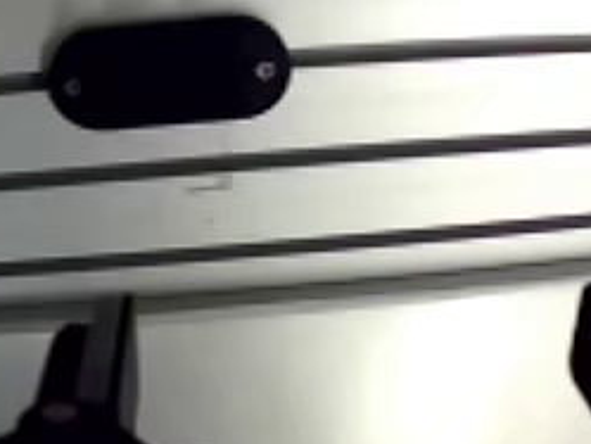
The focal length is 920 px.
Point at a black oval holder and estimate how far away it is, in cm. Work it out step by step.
Pixel: (169, 72)
Edge pixels: (46, 84), (289, 62)
Size in pixels = √((289 − 46)² + (84 − 62)²) = 244 px
True size ≈ 10.5 cm
Distance from the camera = focal length × true size ÷ size in pixels = 920 × 10.5 ÷ 244 = 39.6 cm
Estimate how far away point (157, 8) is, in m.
0.381
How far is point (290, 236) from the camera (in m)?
0.443
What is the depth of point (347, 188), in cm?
43.1
